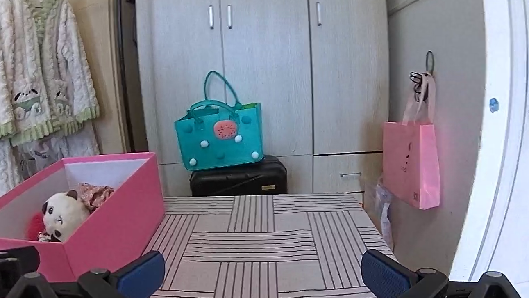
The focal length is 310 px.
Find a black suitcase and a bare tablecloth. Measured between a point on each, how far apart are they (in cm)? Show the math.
Black suitcase: at (238, 178), depth ≈ 108.5 cm
Bare tablecloth: at (261, 248), depth ≈ 41.7 cm
Difference in the image plane ≈ 13.7 cm
Depth difference = 108.5 − 41.7 = 66.8 cm
Total distance = √(difference in the image plane² + depth difference²) = √(13.7² + 66.8²) = 68.2 cm
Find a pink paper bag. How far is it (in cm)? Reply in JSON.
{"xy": [412, 167], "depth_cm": 90.3}
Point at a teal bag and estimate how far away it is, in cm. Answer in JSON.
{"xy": [220, 138], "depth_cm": 105.6}
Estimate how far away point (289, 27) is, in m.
1.106
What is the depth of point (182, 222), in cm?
49.3
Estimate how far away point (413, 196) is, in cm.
89.3
